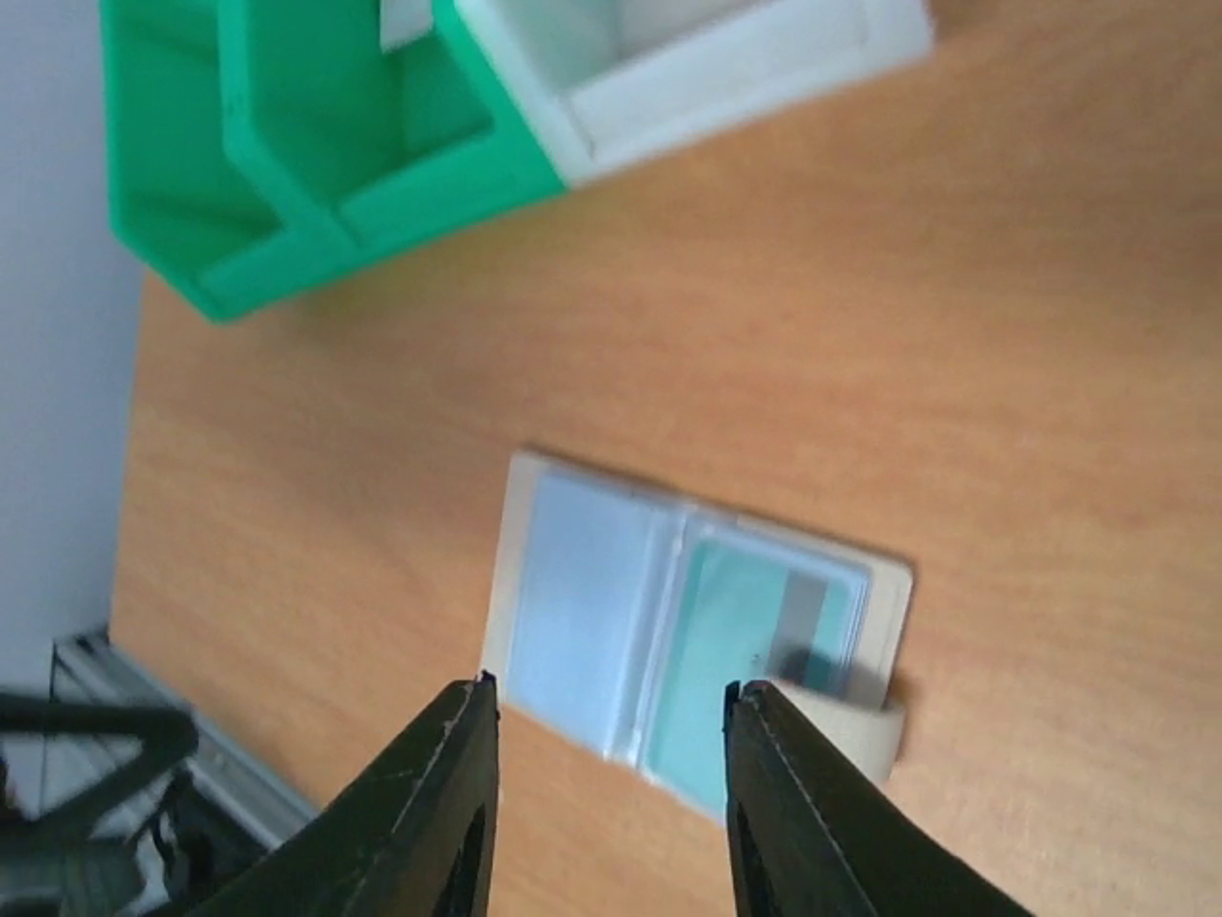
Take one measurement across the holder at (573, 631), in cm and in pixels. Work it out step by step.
Physical size ≈ 10.1 cm
Opposite edges: (651, 780), (733, 510)
Size in the image = √((733 - 651)² + (780 - 510)²) = 282 px
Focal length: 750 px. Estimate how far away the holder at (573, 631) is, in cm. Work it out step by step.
Depth = focal length · physical size / size in the image = 750 · 10.1 / 282 = 26.9 cm
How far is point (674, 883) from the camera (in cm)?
26.9
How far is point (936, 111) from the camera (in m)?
0.218
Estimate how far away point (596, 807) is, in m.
0.288
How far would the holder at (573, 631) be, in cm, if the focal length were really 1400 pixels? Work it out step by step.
Depth = focal length · physical size / size in the image = 1400 · 10.1 / 282 = 50.1 cm
